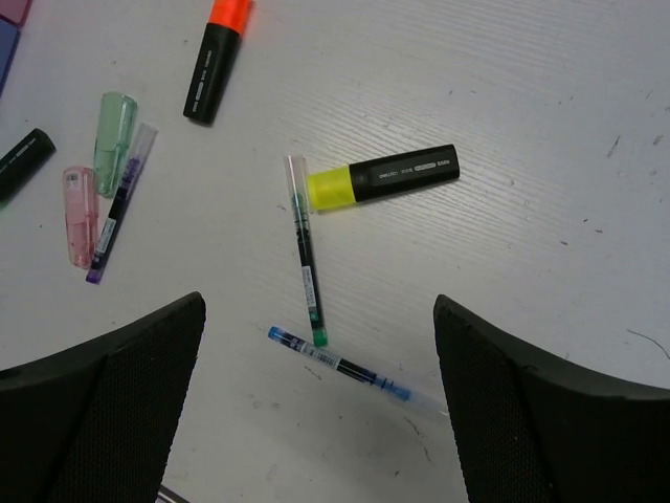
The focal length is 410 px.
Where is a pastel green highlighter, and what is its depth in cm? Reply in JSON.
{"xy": [115, 123], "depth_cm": 33.6}
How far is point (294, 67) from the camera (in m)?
0.313
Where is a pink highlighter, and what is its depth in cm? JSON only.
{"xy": [80, 194], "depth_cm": 34.1}
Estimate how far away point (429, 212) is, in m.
0.289
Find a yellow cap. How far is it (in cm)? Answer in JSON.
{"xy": [331, 191], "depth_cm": 28.9}
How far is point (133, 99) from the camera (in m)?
0.345
